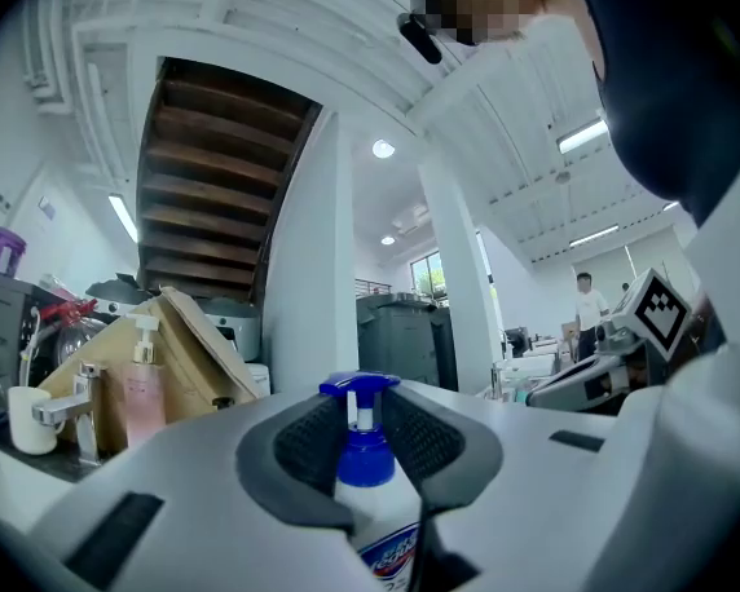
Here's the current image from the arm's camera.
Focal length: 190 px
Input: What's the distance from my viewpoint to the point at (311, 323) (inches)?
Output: about 35.2 in
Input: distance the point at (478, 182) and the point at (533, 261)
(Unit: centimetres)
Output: about 380.3 cm
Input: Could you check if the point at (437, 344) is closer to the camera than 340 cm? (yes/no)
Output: yes
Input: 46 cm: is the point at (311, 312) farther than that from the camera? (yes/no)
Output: yes
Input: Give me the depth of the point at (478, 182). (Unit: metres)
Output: about 2.092 m
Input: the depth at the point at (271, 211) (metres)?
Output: about 1.529 m
